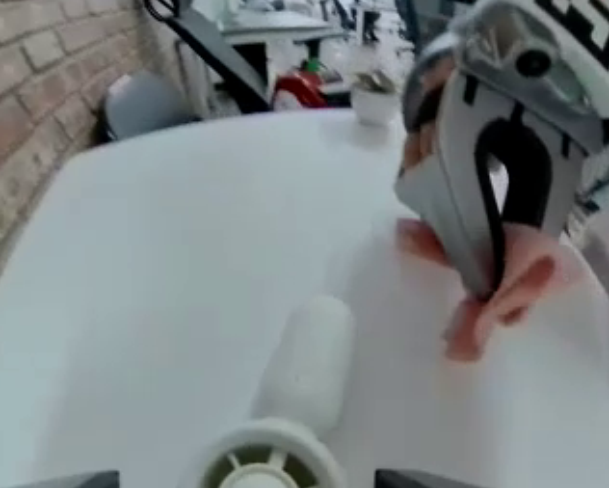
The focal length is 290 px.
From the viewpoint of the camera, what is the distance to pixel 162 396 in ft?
0.455

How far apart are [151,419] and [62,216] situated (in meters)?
0.263

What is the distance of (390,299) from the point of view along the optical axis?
0.196 m

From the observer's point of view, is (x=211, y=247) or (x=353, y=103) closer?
(x=211, y=247)

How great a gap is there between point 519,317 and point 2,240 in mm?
436

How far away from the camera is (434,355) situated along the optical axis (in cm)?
16.8

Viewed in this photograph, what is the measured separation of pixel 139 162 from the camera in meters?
0.329

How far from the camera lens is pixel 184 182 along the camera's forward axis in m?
0.292

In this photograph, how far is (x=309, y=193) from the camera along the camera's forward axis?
10.86 inches

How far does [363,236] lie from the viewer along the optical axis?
23.8 cm

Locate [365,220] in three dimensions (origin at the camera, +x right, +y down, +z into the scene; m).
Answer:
(0.051, -0.020, 0.252)

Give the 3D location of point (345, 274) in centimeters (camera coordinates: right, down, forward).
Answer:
(3.0, 2.1, 21.0)

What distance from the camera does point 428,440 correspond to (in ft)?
0.430

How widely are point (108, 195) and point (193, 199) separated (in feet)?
0.356

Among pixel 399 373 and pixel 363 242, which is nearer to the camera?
pixel 399 373

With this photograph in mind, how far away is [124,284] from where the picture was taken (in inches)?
7.77

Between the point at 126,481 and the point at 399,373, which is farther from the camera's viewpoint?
the point at 399,373

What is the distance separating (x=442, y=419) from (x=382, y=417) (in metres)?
0.036

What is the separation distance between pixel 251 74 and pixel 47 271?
1.059 m

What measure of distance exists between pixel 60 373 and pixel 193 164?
249 mm

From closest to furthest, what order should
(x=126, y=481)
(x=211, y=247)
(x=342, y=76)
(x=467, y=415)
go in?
(x=126, y=481)
(x=467, y=415)
(x=211, y=247)
(x=342, y=76)

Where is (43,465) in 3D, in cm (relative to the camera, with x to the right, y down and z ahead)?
(-15.7, 12.4, 9.5)

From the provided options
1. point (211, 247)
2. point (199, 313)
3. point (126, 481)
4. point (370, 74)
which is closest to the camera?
point (126, 481)
